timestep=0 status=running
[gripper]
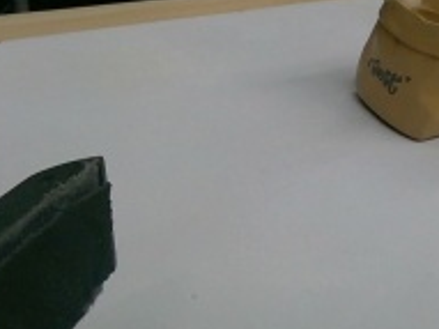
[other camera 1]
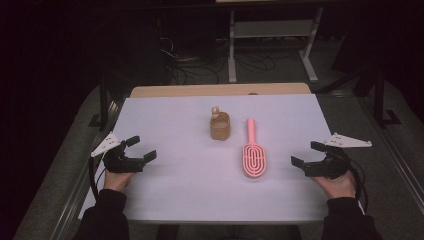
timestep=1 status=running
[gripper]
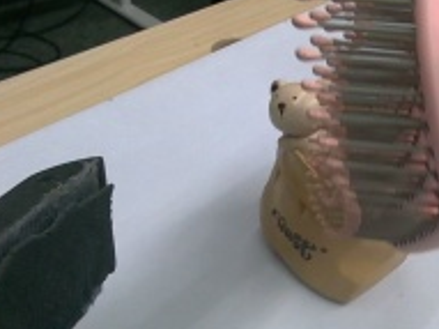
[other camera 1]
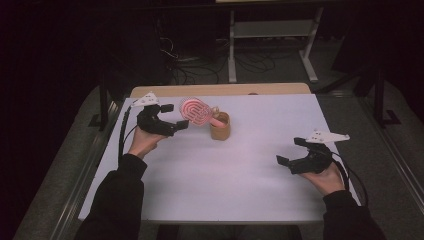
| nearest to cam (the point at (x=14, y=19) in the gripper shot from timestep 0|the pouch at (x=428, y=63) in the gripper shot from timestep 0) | pouch at (x=428, y=63) in the gripper shot from timestep 0 |
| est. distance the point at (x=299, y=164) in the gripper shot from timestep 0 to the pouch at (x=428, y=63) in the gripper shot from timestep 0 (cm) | 10 |
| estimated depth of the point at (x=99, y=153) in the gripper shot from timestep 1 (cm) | 34 |
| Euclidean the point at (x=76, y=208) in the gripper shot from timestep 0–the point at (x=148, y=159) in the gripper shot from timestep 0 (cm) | 19 |
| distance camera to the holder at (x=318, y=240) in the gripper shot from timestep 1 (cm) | 23 |
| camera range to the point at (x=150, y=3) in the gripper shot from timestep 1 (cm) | 191 |
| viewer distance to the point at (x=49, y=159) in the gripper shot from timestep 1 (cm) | 33 |
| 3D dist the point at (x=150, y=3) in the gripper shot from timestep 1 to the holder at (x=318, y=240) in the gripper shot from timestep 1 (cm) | 182 |
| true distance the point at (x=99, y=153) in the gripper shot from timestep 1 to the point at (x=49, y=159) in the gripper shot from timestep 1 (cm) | 3 |
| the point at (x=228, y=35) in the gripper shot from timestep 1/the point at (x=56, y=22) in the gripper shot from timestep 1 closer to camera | point at (x=228, y=35) in the gripper shot from timestep 1 |
